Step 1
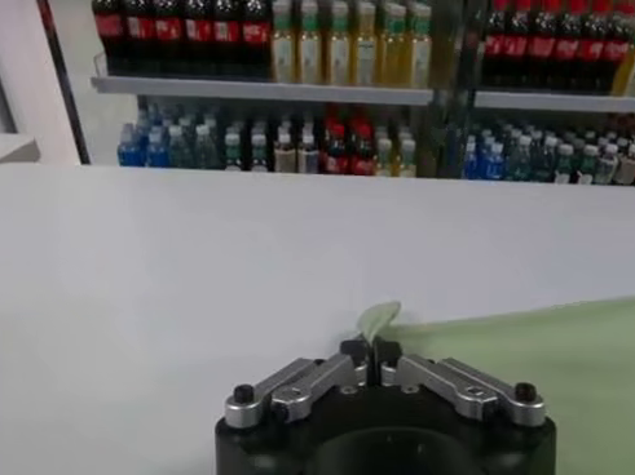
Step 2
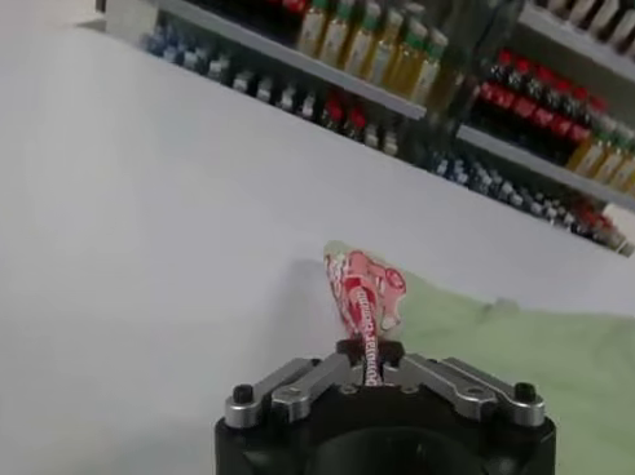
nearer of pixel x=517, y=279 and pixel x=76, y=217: Pixel x=76, y=217.
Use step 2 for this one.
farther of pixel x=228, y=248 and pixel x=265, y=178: Pixel x=265, y=178.
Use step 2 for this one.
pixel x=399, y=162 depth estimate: 52.9 centimeters.
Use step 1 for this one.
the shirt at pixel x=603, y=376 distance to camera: 22.1 centimeters.
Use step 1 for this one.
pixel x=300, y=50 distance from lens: 111.9 centimeters.
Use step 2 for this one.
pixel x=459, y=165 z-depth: 149.6 centimeters.
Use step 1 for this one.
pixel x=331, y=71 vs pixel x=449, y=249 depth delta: 83.1 centimeters.
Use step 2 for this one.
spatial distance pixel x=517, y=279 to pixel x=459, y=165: 117.6 centimeters.
